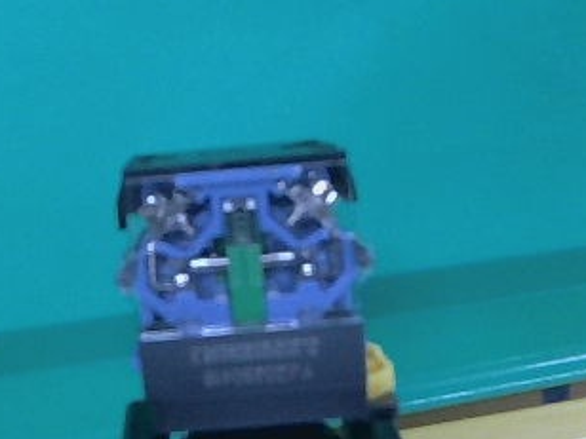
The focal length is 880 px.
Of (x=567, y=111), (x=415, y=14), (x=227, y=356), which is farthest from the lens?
(x=567, y=111)

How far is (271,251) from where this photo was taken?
145 mm

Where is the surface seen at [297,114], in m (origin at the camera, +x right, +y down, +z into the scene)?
(0.001, -0.030, 0.255)

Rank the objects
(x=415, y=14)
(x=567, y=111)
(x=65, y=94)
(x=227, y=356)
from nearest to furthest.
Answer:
(x=227, y=356)
(x=65, y=94)
(x=415, y=14)
(x=567, y=111)

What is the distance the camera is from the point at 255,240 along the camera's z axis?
0.468 feet

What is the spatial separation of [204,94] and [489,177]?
9.5cm

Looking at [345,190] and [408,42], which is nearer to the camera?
[345,190]

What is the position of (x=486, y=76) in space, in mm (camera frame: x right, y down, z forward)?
(58, -44, 274)

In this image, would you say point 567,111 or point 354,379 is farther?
point 567,111

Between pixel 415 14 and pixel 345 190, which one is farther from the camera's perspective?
pixel 415 14

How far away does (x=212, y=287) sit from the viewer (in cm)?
14.3

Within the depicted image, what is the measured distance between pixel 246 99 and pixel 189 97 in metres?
0.017

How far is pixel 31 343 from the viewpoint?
241 mm

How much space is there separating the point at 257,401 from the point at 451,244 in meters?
0.151

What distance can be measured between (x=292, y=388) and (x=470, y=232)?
15.2 centimetres

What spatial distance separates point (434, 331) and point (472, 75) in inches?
3.07

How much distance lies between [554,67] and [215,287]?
6.96 inches

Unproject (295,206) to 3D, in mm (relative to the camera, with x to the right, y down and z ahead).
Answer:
(0, -2, 144)

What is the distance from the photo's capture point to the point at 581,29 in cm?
28.2

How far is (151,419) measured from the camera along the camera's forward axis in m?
0.142

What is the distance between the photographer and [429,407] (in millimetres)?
260

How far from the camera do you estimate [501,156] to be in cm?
28.2

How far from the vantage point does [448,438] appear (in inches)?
10.35
